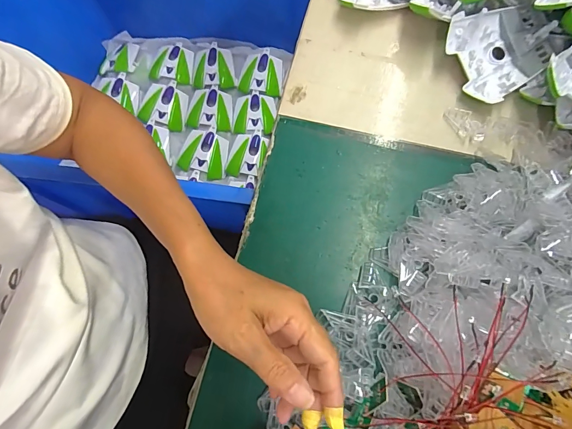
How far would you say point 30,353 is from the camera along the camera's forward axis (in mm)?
307

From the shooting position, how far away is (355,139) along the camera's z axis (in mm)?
383

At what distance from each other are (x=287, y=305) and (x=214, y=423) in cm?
15.7

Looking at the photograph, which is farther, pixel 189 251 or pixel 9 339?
pixel 9 339

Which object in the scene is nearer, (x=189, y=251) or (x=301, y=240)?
(x=189, y=251)

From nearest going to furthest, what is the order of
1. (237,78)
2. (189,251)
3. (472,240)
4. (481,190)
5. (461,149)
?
1. (189,251)
2. (472,240)
3. (481,190)
4. (461,149)
5. (237,78)

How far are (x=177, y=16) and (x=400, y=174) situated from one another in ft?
2.192

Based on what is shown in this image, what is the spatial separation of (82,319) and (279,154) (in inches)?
10.09

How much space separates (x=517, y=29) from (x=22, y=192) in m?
0.523

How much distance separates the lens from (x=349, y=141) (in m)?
0.384

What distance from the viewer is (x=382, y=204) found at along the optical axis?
360 millimetres

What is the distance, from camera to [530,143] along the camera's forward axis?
14.25 inches

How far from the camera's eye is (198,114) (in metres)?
0.733

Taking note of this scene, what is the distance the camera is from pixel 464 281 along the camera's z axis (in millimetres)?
289

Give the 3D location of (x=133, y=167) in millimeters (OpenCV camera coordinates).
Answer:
(-128, -40, 296)

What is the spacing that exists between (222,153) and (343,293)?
0.456 m

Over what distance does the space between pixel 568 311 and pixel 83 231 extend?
494 mm

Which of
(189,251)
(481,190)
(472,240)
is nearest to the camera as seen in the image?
(189,251)

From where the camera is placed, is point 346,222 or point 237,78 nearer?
point 346,222

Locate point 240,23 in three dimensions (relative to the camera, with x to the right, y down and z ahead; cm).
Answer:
(-9.8, -41.9, 76.5)

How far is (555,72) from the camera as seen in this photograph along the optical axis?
32.5cm

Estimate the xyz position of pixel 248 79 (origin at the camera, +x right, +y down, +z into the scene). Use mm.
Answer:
(-80, -291, 753)

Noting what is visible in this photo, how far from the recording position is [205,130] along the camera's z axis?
719 mm
